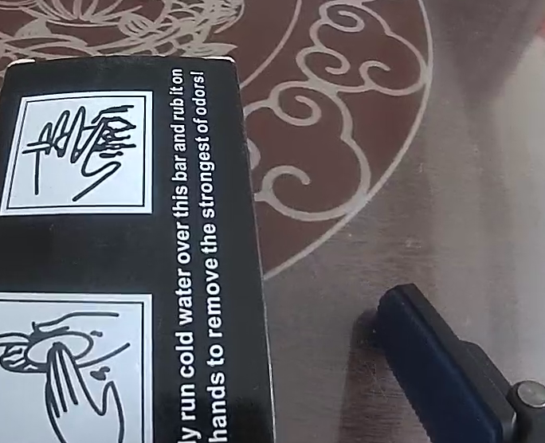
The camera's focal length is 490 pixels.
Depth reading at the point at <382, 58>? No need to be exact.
Around 17 cm
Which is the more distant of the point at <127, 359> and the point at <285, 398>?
The point at <285, 398>
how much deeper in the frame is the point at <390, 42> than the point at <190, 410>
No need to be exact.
Around 10 cm
